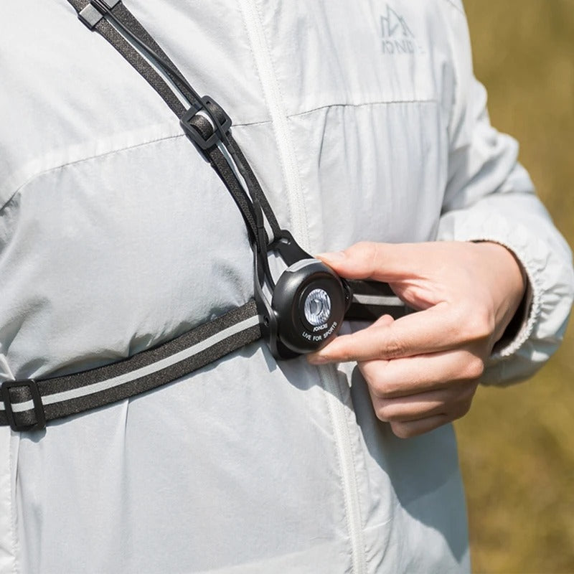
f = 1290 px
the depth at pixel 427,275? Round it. From where the picture was taken, pixel 427,275 is about 72 centimeters away.
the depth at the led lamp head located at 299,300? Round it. From where the picture was taken, the led lamp head located at 299,300 is about 67 centimeters away.
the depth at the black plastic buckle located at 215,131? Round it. From where the picture was taken, the black plastic buckle located at 215,131 is about 65 centimeters away.
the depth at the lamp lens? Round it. From where the picture was taken, the lamp lens is about 68 centimeters away.
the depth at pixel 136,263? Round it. From where the picture was taken, pixel 136,263 is about 65 centimeters away.
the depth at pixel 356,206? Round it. From where the picture was taken, pixel 356,206 is about 72 centimeters away.
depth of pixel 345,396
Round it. Pixel 345,396 appears at a camera distance of 71 centimeters.
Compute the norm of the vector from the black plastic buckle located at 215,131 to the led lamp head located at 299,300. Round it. In the real scene, the black plastic buckle located at 215,131 and the led lamp head located at 299,300 are separated by 10 centimeters, point to point.
